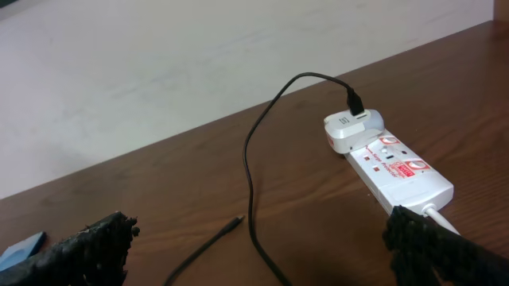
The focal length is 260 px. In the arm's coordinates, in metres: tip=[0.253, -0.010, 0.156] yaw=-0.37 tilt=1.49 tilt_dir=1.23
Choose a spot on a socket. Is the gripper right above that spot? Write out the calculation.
Socket: pixel (389, 164)
Spot straight below the gripper: below the picture
Error right in the picture ≈ 0.112 m
Error up in the picture ≈ 0.172 m
Picture right, in the arm's axes = (cos(yaw), sin(yaw)) = (cos(-0.37), sin(-0.37)) = (0.932, -0.362)
Picture up, in the arm's axes = (-sin(yaw), cos(yaw)) = (0.362, 0.932)
Move = error right × picture right + error up × picture up = 0.112 × (0.932, -0.362) + 0.172 × (0.362, 0.932) = (0.167, 0.120) m
Goal = tip + move = (0.253, -0.010) + (0.167, 0.120) = (0.420, 0.110) m
Distance to move = √(0.167² + 0.120²) = 0.206 m
Lined up (within 0.02 m)? 0.206 ≥ 0.02, so no
